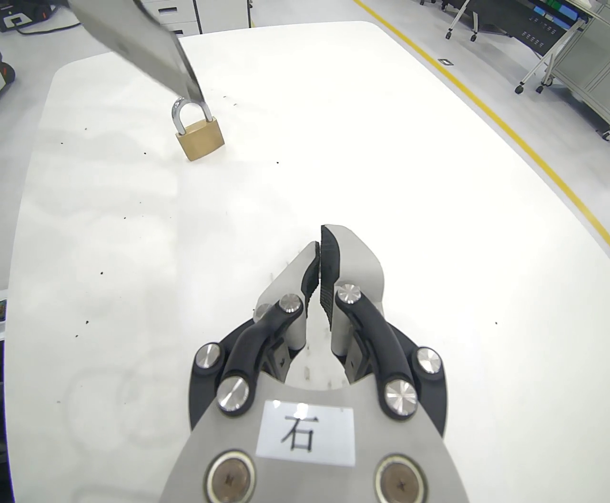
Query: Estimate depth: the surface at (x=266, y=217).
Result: 21.8cm
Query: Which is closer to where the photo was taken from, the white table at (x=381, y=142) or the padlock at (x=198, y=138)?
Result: the padlock
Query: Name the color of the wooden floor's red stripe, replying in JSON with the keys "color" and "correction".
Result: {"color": "yellow", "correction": "The stripe on the floor is yellow, not red, and the floor is a smooth grey surface that doesn't look wooden."}
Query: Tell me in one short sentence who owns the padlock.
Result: The photo can't show who owns the padlock.
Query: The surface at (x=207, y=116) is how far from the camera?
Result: 22.8cm
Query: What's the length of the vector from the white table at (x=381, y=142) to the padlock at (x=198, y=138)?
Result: 21.0cm
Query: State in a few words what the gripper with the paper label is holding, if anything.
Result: Nothing; it's empty.
